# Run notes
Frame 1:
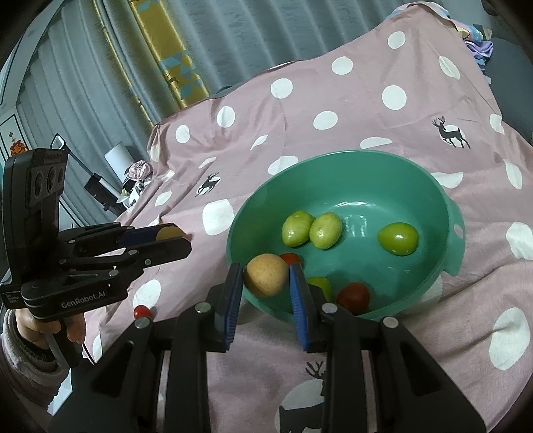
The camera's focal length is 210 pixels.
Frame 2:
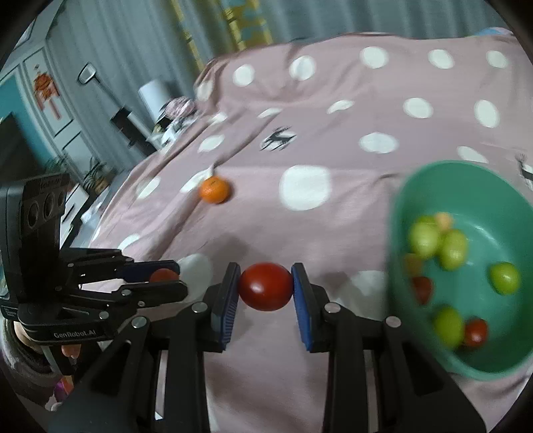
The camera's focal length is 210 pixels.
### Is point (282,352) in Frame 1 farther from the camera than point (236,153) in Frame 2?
no

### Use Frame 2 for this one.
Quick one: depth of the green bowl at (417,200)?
6.3 in

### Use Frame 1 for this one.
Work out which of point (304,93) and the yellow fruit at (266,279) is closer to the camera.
the yellow fruit at (266,279)

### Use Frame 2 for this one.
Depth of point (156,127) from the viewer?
28.1 in

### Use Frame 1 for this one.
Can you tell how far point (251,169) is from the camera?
18.5 in

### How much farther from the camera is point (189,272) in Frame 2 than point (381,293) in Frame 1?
3.1 in

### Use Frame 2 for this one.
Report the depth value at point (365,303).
5.5 in

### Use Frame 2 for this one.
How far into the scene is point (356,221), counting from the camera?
8.2 in

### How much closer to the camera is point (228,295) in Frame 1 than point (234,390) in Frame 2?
1.5 in

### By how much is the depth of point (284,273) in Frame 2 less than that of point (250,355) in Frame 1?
1.4 in

